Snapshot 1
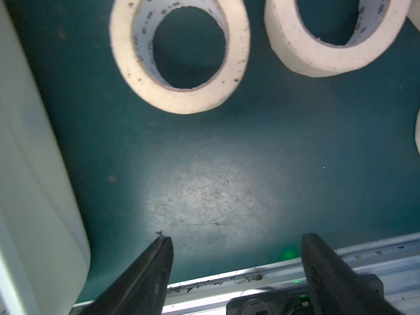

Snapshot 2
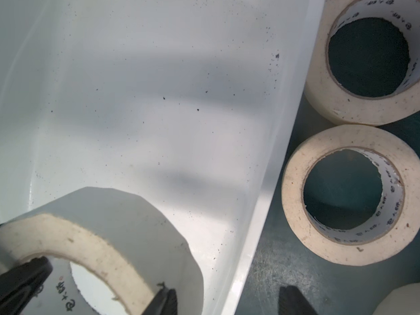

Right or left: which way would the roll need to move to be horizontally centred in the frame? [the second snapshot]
left
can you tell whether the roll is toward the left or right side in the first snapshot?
left
